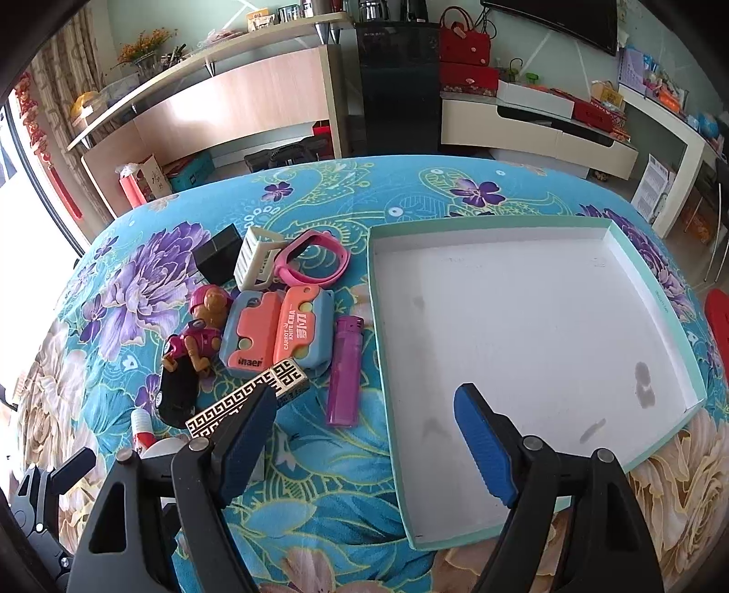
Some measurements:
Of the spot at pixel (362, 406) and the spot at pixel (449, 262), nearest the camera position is the spot at pixel (362, 406).
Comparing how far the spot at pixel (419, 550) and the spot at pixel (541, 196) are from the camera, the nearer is the spot at pixel (419, 550).
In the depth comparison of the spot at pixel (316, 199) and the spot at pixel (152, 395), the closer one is the spot at pixel (152, 395).
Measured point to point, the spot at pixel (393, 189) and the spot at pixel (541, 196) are 8.7 inches apart.
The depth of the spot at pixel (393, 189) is 11.9 inches.
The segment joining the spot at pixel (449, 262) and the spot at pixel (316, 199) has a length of 6.3 inches.
